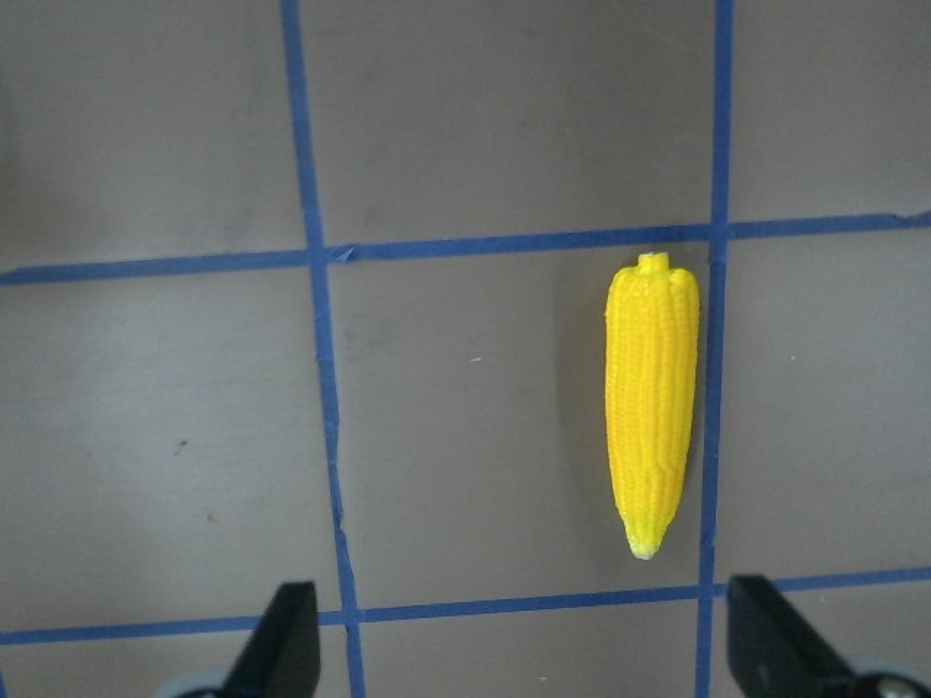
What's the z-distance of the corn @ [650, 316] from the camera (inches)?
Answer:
Measured from the camera, the corn @ [650, 316] is 14.1in away.
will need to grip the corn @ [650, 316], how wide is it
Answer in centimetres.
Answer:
The width of the corn @ [650, 316] is 4.7cm.
